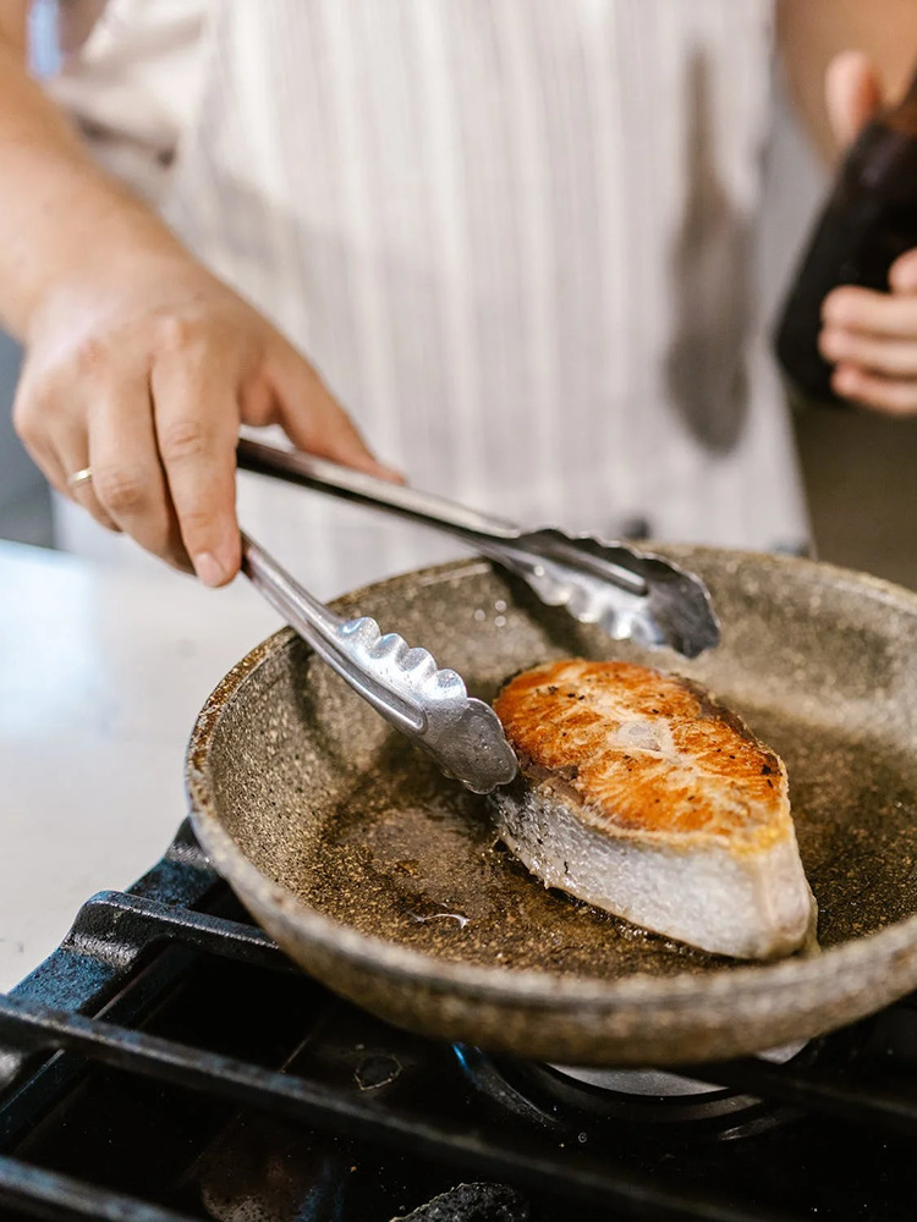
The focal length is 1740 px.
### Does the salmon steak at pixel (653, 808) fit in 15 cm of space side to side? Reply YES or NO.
YES

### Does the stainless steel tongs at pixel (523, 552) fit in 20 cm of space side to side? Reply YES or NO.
YES

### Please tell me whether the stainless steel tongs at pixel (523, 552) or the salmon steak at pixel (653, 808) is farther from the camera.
The stainless steel tongs sits farther back.

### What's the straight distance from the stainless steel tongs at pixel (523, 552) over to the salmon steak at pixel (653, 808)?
Close to 14.6 cm.

